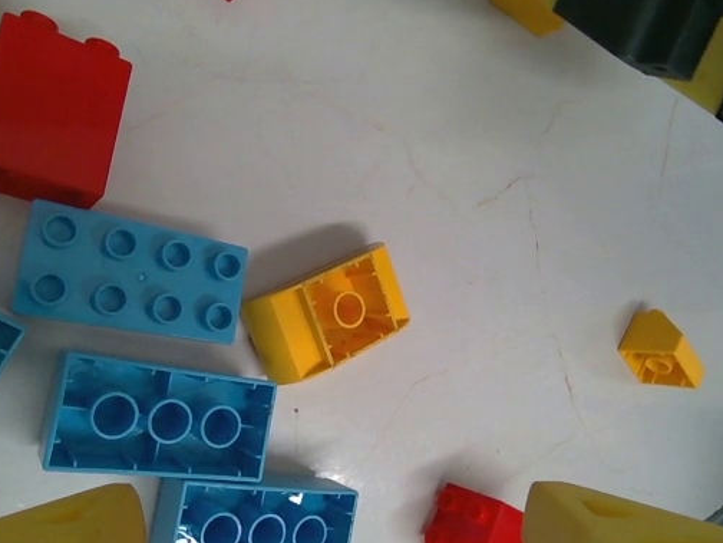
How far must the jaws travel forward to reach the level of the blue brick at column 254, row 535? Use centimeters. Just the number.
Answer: 6.1
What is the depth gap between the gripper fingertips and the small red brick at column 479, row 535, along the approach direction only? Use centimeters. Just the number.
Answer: 9.2
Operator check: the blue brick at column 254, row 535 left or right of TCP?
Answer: left
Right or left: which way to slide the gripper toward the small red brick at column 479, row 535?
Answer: right
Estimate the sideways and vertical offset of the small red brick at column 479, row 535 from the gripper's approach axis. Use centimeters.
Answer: right by 6.0, then down by 10.7
